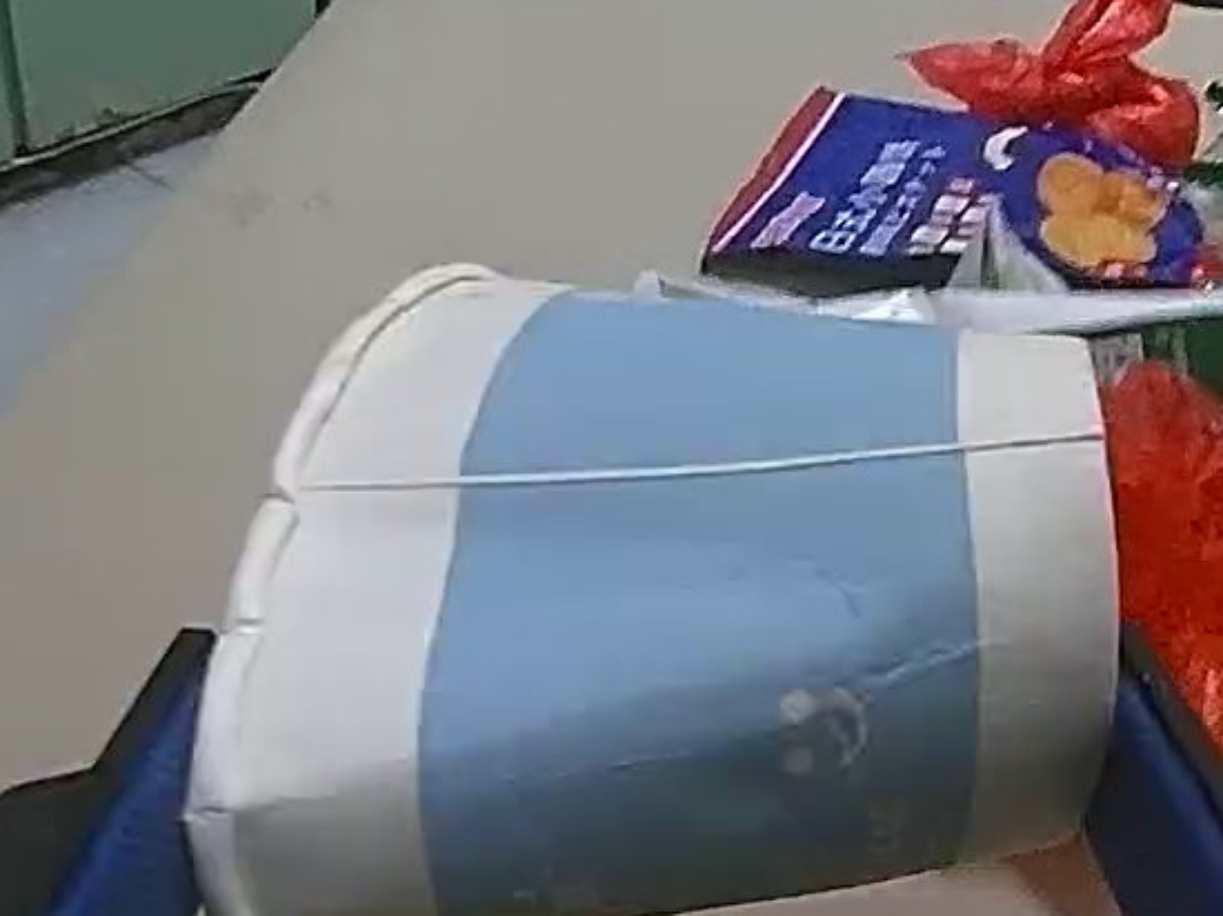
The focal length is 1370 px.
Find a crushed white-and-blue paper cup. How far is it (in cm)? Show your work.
Pixel: (659, 614)
Opposite edges: (222, 615), (1115, 563)
Apparent size = √((1115 − 222)² + (615 − 563)²) = 895 px
Real size ≈ 7.3 cm
Depth = focal length × real size ÷ apparent size = 1370 × 7.3 ÷ 895 = 11.2 cm
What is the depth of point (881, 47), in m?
0.49
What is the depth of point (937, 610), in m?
0.10
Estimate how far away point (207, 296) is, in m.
0.33
